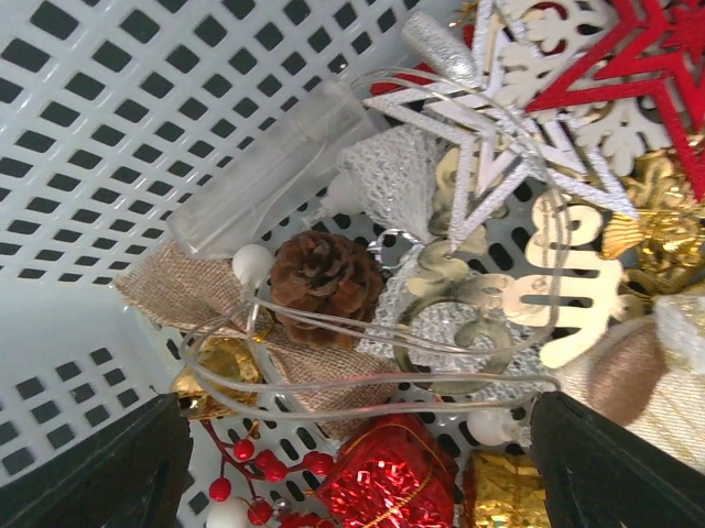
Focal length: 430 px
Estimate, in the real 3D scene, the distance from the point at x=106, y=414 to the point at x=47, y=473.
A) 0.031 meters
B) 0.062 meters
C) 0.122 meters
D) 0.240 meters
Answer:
C) 0.122 meters
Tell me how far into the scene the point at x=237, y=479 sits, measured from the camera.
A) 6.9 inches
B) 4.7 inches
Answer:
A) 6.9 inches
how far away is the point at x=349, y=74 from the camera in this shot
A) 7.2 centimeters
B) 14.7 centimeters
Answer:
B) 14.7 centimeters
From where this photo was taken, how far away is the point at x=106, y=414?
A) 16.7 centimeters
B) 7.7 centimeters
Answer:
A) 16.7 centimeters
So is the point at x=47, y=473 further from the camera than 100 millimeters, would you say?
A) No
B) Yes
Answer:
A) No
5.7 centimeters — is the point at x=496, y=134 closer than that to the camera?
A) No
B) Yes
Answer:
A) No
